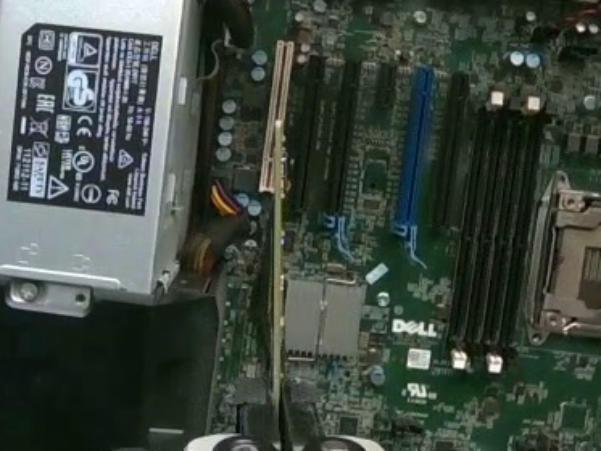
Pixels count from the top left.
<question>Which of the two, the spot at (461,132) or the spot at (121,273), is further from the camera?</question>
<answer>the spot at (461,132)</answer>
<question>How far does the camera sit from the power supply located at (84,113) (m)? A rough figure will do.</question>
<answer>about 0.22 metres</answer>
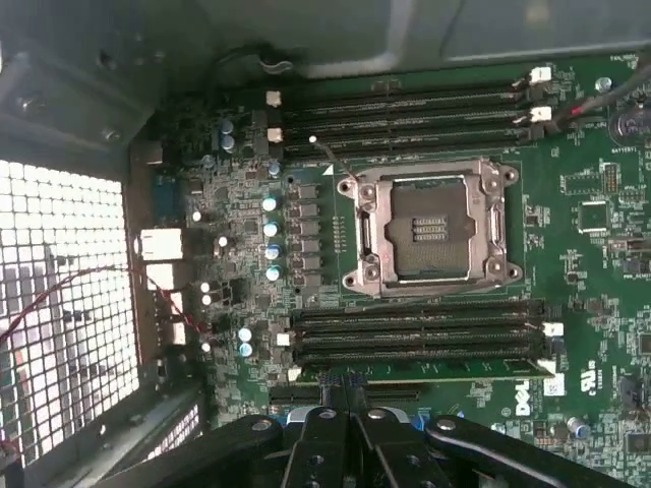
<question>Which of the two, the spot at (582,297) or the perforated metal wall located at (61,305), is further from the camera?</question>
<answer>the spot at (582,297)</answer>
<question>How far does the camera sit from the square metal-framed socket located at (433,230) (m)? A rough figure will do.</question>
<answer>about 0.23 metres</answer>
